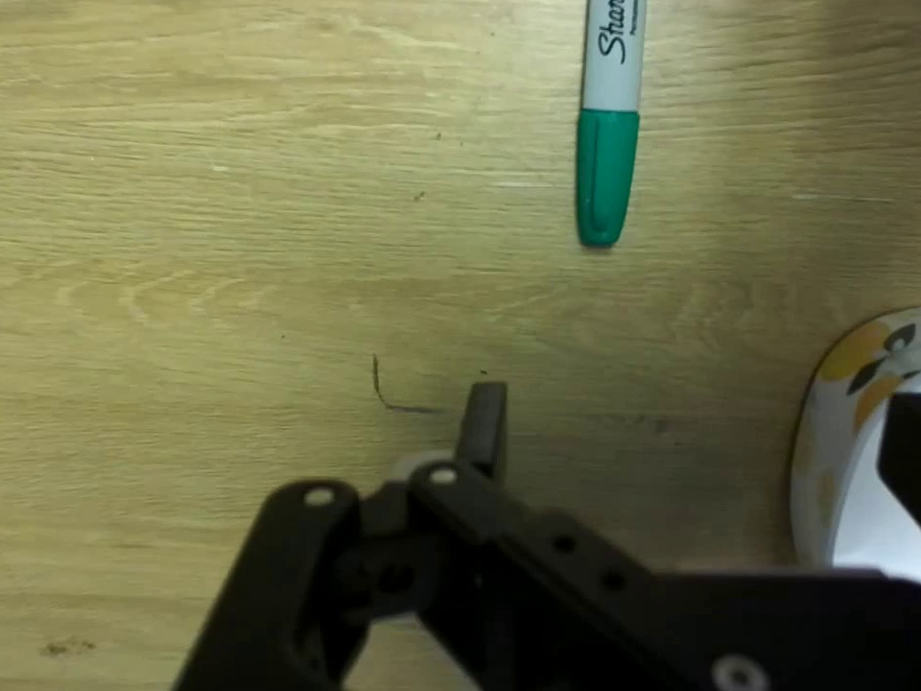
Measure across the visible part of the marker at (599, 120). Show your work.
Real size ~ 2.2 cm
Edge pixels: (579, 119), (637, 124)
Apparent size = sqrt((637 - 579)**2 + (124 - 119)**2) = 58 px
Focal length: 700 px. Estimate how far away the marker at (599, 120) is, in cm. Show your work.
Distance from the camera = focal length * real size / apparent size = 700 * 2.2 / 58 = 26.6 cm
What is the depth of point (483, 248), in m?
0.292
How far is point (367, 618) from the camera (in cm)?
11.5
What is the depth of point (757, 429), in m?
0.328
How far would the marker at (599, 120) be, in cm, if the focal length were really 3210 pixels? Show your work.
Distance from the camera = focal length * real size / apparent size = 3210 * 2.2 / 58 = 121.8 cm
